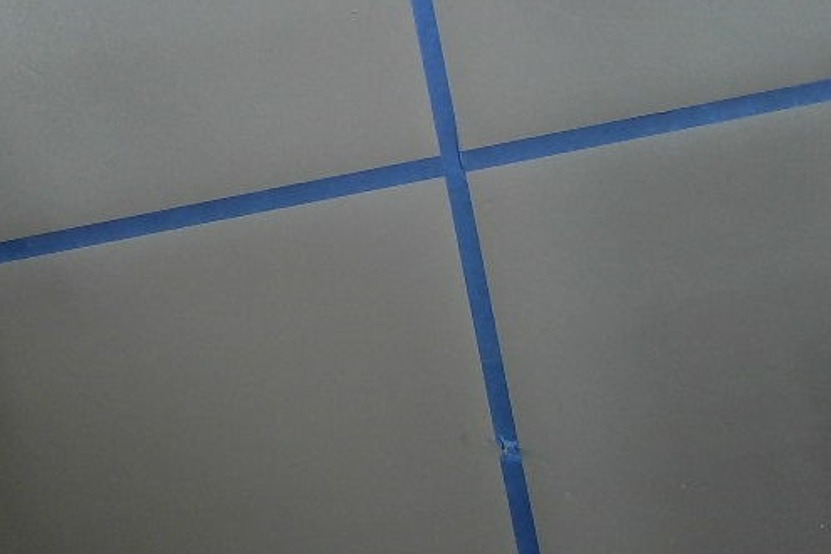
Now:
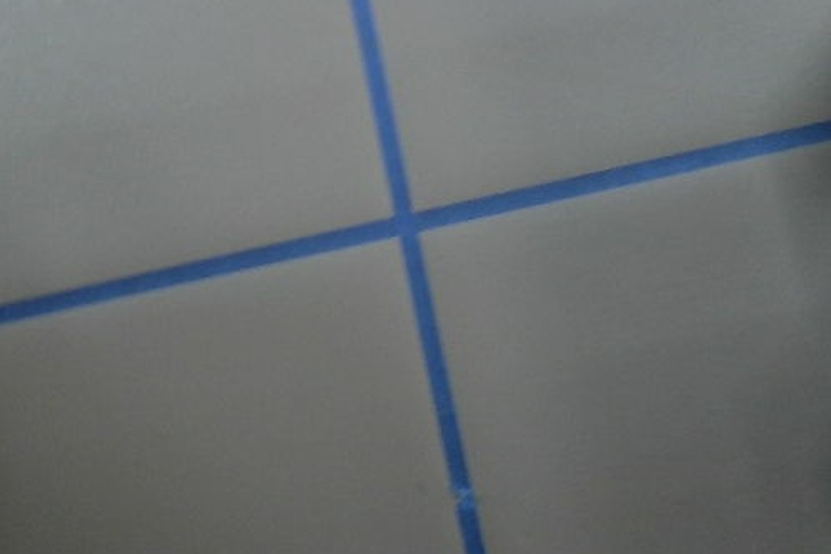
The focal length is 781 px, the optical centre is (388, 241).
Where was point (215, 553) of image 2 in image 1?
[244, 506]
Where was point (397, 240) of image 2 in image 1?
[442, 181]
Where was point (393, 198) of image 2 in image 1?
[439, 136]
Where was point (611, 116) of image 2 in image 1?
[674, 54]
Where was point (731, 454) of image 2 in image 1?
[789, 411]
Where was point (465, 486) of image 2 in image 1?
[511, 437]
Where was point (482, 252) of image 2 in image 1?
[533, 195]
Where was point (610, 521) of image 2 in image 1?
[661, 479]
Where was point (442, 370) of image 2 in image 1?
[488, 318]
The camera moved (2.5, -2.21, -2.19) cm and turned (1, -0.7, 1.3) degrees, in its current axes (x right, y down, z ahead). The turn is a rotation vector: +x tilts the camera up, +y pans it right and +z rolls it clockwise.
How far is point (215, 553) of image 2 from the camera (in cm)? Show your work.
Match in image 1: (244, 506)
Lens distortion: small
With the camera's turn undone = (244, 506) rotated by (-1, 0.7, -1.3) degrees = (259, 524)
Disparity in x = 259 − 215 = 44 px
Pixels from centre = 259 − 388 = -129 px
Depth = (focal length × move right − pixels from centre × move ahead) ÷ disparity = (781 × 2.5 − (-129) × (-2.19)) ÷ 44 = (1952.5 − 282.51) ÷ 44 = 1669.99 ÷ 44 = 38.0 cm
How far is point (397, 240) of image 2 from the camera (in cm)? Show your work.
Match in image 1: (442, 181)
Lens distortion: small
With the camera's turn undone = (442, 181) rotated by (-1, 0.7, -1.3) degrees = (450, 193)
Disparity in x = 450 − 397 = 53 px
Pixels from centre = 450 − 388 = 62 px
Depth = (focal length × move right − pixels from centre × move ahead) ÷ disparity = (781 × 2.5 − 62 × (-2.19)) ÷ 53 = (1952.5 − (-135.78)) ÷ 53 = 2088.28 ÷ 53 = 39.4 cm
